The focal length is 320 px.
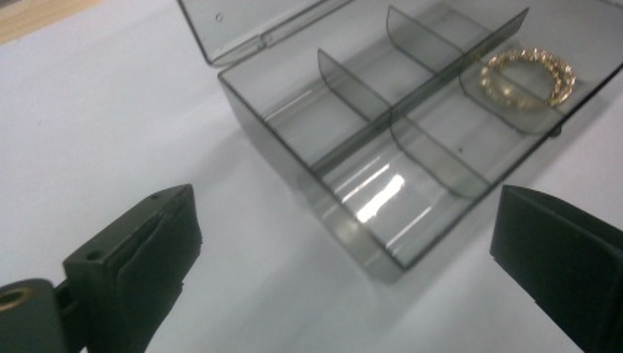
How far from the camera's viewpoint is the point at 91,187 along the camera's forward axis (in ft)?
0.575

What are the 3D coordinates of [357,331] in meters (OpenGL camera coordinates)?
(0.020, -0.066, -0.135)

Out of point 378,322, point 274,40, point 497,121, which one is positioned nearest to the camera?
point 378,322

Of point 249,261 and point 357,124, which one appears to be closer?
point 249,261

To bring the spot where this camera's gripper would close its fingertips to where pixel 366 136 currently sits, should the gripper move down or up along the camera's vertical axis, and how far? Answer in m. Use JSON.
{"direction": "up", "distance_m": 0.027}

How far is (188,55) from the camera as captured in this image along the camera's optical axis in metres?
0.222

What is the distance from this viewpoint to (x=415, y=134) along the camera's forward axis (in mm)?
178

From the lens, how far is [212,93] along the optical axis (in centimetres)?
20.4

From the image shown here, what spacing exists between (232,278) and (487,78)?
0.608 feet

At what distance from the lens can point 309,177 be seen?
126 mm

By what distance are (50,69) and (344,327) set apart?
0.257m

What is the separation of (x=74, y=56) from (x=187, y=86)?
0.096m

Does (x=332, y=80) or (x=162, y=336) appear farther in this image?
(x=332, y=80)

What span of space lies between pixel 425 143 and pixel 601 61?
5.38 inches

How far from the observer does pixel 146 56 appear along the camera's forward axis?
8.80 inches

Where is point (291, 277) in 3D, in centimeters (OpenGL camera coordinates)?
(-0.9, -4.7, -14.7)

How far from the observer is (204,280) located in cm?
14.8

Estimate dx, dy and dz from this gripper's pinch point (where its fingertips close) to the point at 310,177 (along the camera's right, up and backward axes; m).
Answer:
(-0.011, 0.006, -0.013)

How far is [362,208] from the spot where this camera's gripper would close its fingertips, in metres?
0.052

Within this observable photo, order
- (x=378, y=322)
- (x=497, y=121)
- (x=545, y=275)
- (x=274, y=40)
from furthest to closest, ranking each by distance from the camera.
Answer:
(x=497, y=121) > (x=274, y=40) > (x=378, y=322) > (x=545, y=275)

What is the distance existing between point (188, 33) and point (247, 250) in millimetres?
173

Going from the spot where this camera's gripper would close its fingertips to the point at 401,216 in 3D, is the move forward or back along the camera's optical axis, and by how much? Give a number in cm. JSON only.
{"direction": "forward", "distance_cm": 4.5}

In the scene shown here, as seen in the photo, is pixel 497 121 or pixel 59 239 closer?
pixel 59 239

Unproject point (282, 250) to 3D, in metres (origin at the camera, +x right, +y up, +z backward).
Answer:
(-0.013, -0.036, -0.153)

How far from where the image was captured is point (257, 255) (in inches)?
6.02

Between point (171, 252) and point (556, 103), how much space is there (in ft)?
0.708

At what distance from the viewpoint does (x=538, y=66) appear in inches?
7.80
